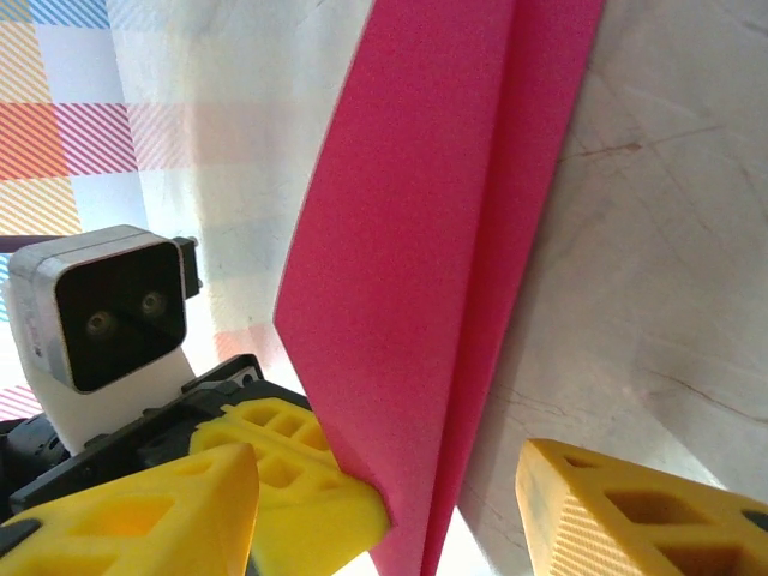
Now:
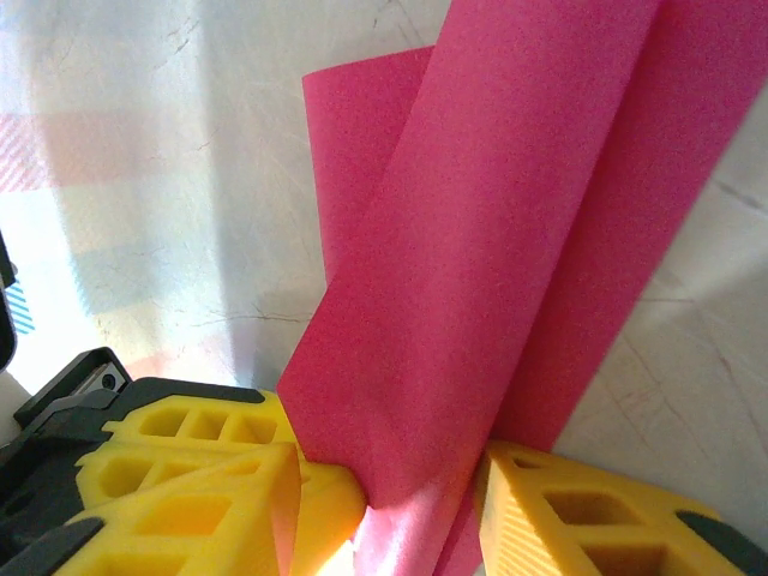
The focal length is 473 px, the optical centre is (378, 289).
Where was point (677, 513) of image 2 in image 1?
on the gripper
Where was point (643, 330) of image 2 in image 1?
[681, 160]
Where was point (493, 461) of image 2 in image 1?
on the gripper
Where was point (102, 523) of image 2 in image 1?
on the gripper
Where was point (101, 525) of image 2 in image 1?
on the gripper
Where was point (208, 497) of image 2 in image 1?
on the gripper
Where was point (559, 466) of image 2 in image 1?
on the gripper
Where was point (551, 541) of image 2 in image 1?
on the gripper
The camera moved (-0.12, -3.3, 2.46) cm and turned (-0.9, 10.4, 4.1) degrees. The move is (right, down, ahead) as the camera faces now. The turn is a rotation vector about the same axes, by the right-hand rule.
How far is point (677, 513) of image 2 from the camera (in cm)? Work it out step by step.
Match in image 1: it moves with the camera, so can't triangulate
Depth by eye ≈ 6.3 cm
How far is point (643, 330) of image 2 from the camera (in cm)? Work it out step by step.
Match in image 1: (681, 160)
Lens distortion: small
Corrected for the turn = (681, 160) rotated by (0.9, -10.4, -4.1) degrees = (564, 147)
Shift in y = 147 − 330 = -183 px
Pixels from centre = 147 − 289 = -142 px
Depth = (focal length × move down − pixels from centre × move ahead) / shift = (473 × (-3.3) − (-142) × 2.46) / (-183) = (-1560.9 − (-349.32)) / (-183) = -1211.58 / (-183) = 6.6 cm
